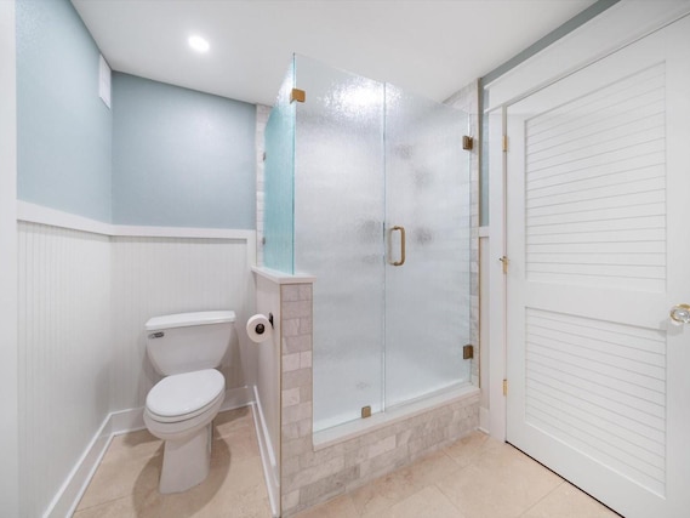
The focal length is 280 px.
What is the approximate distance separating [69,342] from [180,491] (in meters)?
0.90

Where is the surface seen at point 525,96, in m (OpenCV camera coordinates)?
(1.04, -0.93, 1.58)

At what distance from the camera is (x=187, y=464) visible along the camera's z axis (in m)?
1.45

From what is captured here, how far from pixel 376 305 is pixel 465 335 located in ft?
2.52

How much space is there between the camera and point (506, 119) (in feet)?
5.53

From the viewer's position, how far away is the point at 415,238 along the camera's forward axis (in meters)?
1.65

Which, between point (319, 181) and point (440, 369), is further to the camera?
point (440, 369)

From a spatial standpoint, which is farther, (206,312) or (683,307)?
(206,312)

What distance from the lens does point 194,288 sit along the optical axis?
209 centimetres

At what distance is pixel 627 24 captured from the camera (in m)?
1.16

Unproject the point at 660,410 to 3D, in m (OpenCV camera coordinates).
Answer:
(1.29, 0.62, 1.11)

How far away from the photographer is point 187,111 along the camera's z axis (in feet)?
6.82

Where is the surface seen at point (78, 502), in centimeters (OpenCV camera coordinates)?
(-122, 112, 135)

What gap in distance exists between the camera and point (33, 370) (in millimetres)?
1107

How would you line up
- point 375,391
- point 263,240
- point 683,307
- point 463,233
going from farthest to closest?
point 263,240, point 463,233, point 375,391, point 683,307

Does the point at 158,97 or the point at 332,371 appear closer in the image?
the point at 332,371

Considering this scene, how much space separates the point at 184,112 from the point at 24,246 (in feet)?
4.66

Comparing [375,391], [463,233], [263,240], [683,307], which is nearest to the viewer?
[683,307]

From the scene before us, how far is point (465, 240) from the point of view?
6.16 ft

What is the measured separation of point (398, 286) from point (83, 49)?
2.06m

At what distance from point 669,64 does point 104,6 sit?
2.50 metres

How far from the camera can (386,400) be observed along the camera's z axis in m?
1.57

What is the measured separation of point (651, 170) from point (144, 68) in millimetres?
2800
